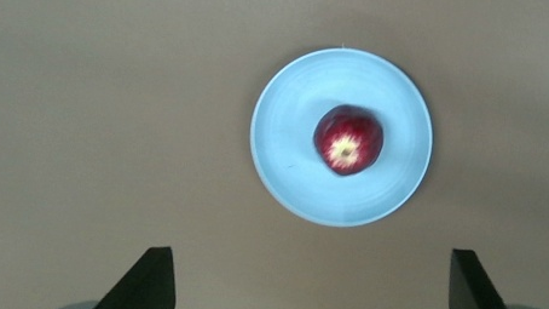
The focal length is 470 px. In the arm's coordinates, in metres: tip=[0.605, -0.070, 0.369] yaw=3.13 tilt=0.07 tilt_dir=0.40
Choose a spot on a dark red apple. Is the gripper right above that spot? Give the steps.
Dark red apple: at (350, 133)
Going straight down, the gripper lands at: (351, 128)
Error right in the picture: about -0.002 m
Error up in the picture: about -0.005 m
Picture right, in the arm's axes = (cos(yaw), sin(yaw)) = (cos(3.13), sin(3.13)) = (-1.000, 0.012)
Picture up, in the arm's axes = (-sin(yaw), cos(yaw)) = (-0.012, -1.000)
Move = error right * picture right + error up * picture up = -0.002 * (-1.000, 0.012) + (-0.005) * (-0.012, -1.000) = (0.002, 0.005) m
Target = tip + move = (0.605, -0.070) + (0.002, 0.005) = (0.607, -0.065) m
Length of the move = sqrt(0.002^2 + 0.005^2) = 0.005 m
Lined up (within 0.02 m)? 0.005 < 0.02, so yes
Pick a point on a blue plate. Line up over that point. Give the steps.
Blue plate: at (325, 79)
Going straight down, the gripper lands at: (351, 128)
Error right in the picture: about -0.031 m
Error up in the picture: about 0.043 m
Picture right, in the arm's axes = (cos(yaw), sin(yaw)) = (cos(3.13), sin(3.13)) = (-1.000, 0.012)
Picture up, in the arm's axes = (-sin(yaw), cos(yaw)) = (-0.012, -1.000)
Move = error right * picture right + error up * picture up = -0.031 * (-1.000, 0.012) + 0.043 * (-0.012, -1.000) = (0.030, -0.043) m
Target = tip + move = (0.605, -0.070) + (0.030, -0.043) = (0.635, -0.113) m
Length of the move = sqrt(0.030^2 + (-0.043)^2) = 0.052 m
Lined up before moving (within 0.02 m)? 0.052 >= 0.02, so no
